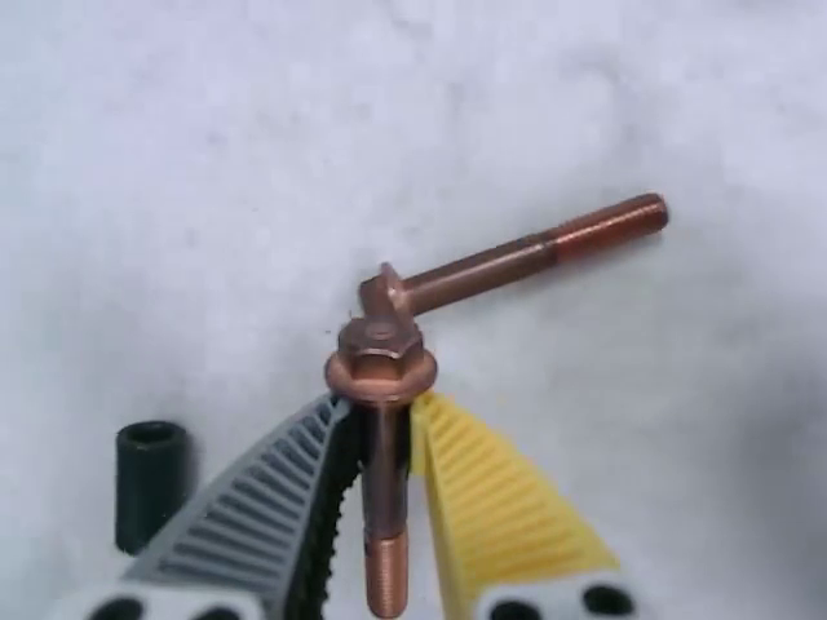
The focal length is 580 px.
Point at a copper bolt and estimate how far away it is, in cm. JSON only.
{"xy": [641, 216], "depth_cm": 13.8}
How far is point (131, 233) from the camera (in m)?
0.16
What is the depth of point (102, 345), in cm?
16.9
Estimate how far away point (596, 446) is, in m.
0.16
